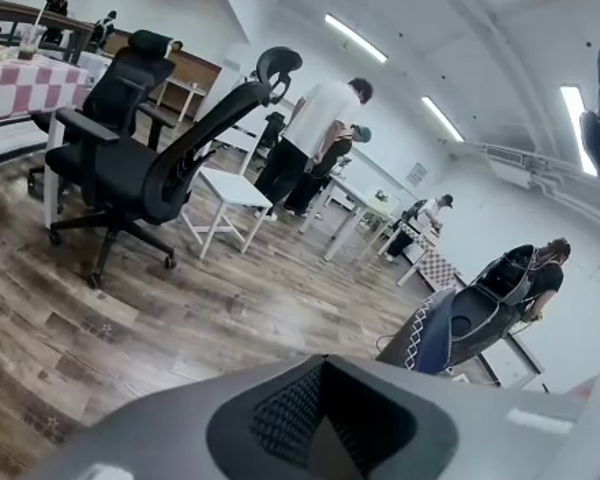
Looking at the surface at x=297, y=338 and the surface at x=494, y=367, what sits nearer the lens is the surface at x=297, y=338.
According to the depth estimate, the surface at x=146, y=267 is 97 cm from the camera.
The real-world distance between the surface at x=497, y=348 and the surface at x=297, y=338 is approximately 343 cm.
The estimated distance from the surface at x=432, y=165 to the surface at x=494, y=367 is 500 cm.
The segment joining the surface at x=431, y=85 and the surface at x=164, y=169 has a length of 479 cm.
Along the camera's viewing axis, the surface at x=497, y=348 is 212 cm out.
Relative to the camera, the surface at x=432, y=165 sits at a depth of 483 cm.
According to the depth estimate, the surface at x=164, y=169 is 65 cm from the camera.
